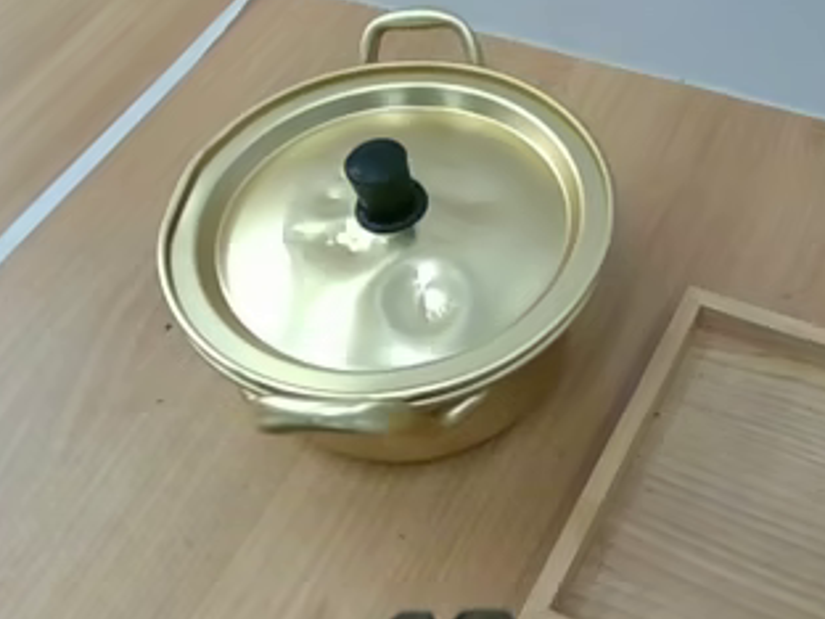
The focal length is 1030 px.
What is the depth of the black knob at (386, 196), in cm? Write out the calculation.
Actual size ≈ 3.3 cm
Edges: (360, 144), (403, 229)
Size in the image = sqrt((403 - 360)^2 + (229 - 144)^2) = 95 px
Depth = focal length * actual size / size in the image = 1030 * 3.3 / 95 = 35.8 cm
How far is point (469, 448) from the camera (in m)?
0.410
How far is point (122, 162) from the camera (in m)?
0.518
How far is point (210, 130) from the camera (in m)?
0.529
